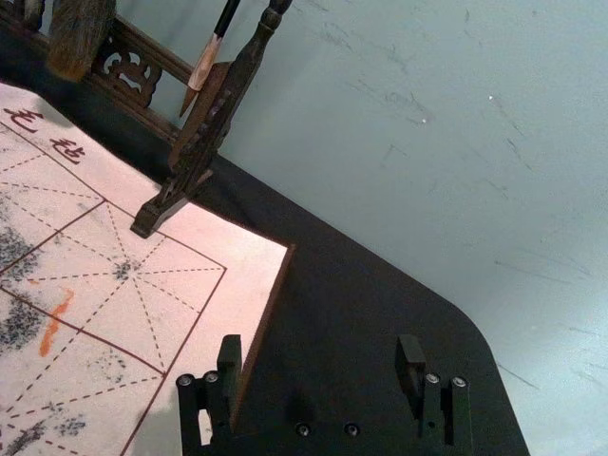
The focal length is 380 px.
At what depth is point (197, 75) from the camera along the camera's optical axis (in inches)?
9.58

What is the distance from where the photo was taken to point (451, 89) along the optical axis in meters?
0.35

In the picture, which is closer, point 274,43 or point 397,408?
point 397,408

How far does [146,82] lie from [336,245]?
239mm

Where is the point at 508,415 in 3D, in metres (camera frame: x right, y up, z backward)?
(0.198, -0.180, -0.355)

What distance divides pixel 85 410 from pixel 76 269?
0.271ft

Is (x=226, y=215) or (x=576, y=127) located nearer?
(x=226, y=215)

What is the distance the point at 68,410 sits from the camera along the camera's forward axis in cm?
16.7

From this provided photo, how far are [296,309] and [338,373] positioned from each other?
58 mm

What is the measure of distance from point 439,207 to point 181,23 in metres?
0.33

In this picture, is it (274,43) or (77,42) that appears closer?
(77,42)

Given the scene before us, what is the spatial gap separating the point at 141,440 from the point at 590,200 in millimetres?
454

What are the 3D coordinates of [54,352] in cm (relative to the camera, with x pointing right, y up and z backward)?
(-12.0, -6.1, -18.0)

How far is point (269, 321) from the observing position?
270 millimetres

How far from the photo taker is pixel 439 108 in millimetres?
365

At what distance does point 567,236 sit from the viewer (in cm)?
41.2

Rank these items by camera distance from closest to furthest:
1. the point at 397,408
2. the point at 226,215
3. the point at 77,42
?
the point at 77,42, the point at 397,408, the point at 226,215

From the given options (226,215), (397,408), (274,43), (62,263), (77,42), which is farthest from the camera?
(274,43)

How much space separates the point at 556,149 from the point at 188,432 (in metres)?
0.41

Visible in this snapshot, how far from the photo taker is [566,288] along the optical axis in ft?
1.46

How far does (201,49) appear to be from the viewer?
371mm

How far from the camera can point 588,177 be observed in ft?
1.24

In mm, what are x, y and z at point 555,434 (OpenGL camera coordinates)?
(387, -316, -566)
